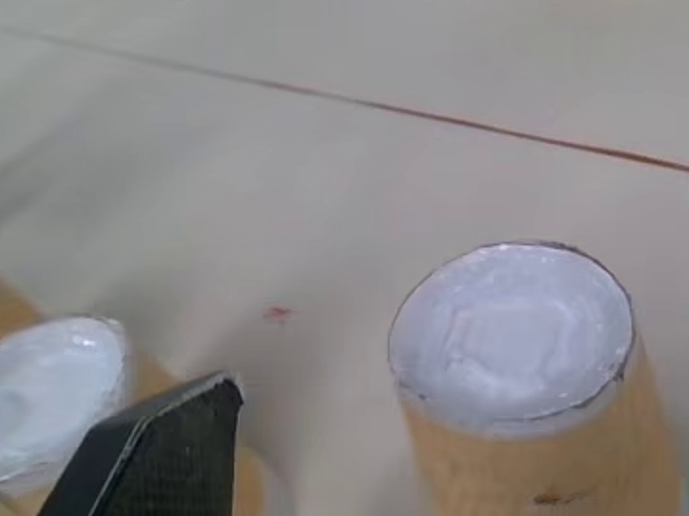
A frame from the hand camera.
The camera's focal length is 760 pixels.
Now determine: the surface at (162, 472) or the surface at (415, 426), which is farther from the camera? Answer: surface at (415, 426)
Now determine: the surface at (505, 461) or the surface at (93, 246), which is farther from the camera? Answer: surface at (93, 246)
Give me the range from the camera to the surface at (482, 465). Measure in centimetres. Answer: 14.9
